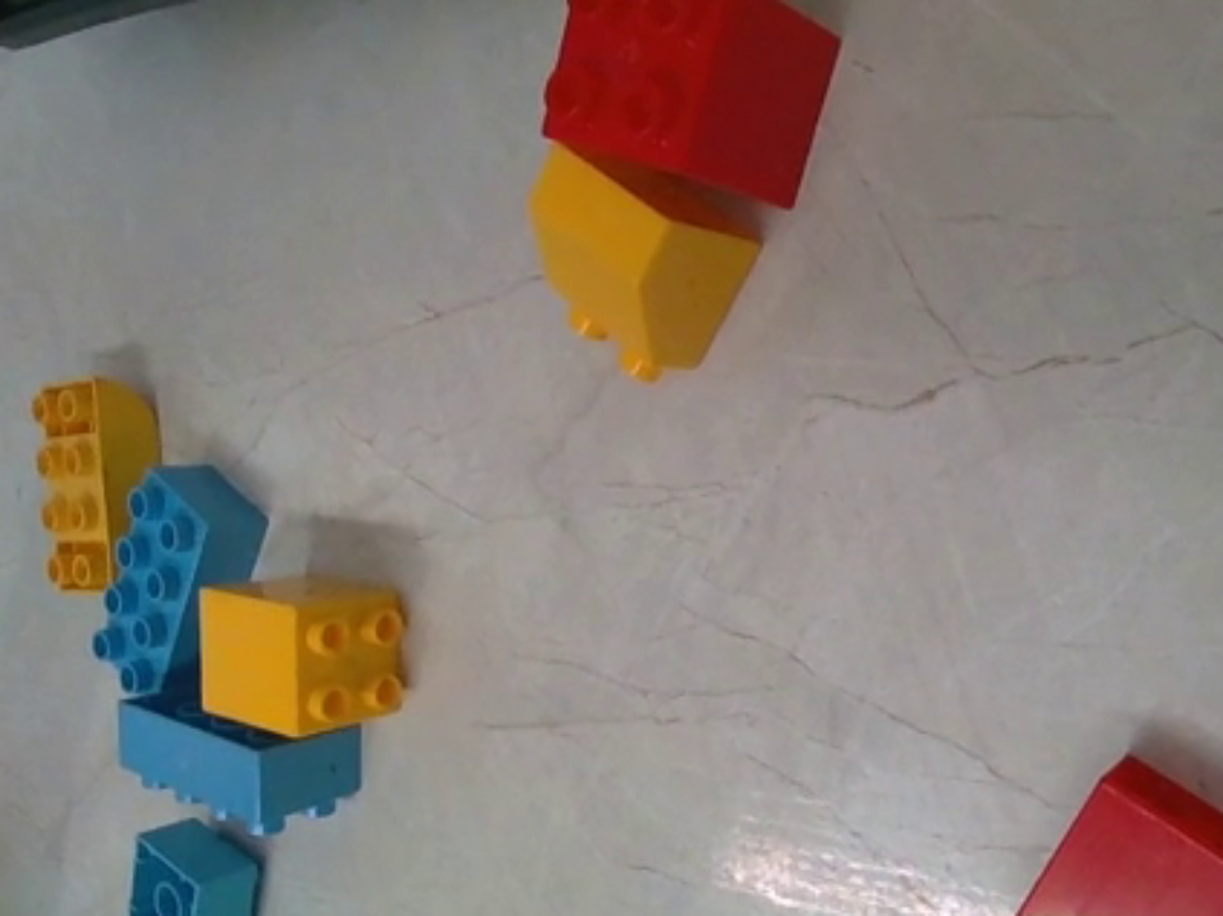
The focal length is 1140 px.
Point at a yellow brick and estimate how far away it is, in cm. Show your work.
Position in the image: (302, 654)
Edge pixels: (200, 655), (400, 655)
Span in pixels = 400 - 200 = 200 px
True span ~ 4.9 cm
Depth = focal length * true span / span in pixels = 1140 * 4.9 / 200 = 27.9 cm
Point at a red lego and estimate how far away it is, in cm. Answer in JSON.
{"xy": [689, 76], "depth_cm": 18.1}
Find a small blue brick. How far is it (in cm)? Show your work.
Position in the image: (195, 538)
Edge pixels: (153, 691), (209, 467)
Span in pixels = sqrt((209 - 153)**2 + (691 - 467)**2) = 231 px
True span ~ 6.6 cm
Depth = focal length * true span / span in pixels = 1140 * 6.6 / 231 = 32.6 cm
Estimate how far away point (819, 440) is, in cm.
21.7
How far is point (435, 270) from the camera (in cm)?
27.0
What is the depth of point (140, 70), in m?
0.331
